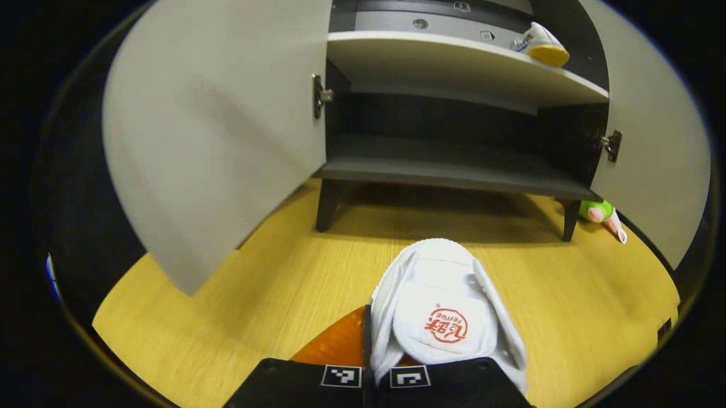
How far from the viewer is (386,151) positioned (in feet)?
1.230

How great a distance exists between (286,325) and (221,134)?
22.5 cm

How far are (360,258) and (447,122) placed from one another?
37.8 cm

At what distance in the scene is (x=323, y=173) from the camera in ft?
0.977

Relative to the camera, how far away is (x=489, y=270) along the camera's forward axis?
0.899 ft

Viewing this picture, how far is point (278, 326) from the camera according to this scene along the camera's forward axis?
213 mm

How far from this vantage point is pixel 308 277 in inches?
11.24

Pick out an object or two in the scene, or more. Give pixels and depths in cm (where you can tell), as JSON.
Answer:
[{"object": "table", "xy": [250, 306], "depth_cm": 23.6}, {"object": "white shoe", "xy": [440, 313]}, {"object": "shoe cabinet", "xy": [457, 162], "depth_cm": 33.7}]

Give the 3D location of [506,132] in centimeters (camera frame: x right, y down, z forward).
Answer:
(33.5, -19.4, 44.0)

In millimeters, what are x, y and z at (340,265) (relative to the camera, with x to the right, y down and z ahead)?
(-32, 96, 307)

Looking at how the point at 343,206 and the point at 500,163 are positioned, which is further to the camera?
the point at 343,206

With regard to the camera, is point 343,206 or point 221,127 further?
point 343,206

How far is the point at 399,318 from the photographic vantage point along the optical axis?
106 mm

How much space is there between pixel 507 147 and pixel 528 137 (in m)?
0.069

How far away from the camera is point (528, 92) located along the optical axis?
29.6cm

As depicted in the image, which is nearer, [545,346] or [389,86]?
[545,346]

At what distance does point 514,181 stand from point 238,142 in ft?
1.078

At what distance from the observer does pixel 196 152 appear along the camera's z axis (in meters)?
0.098
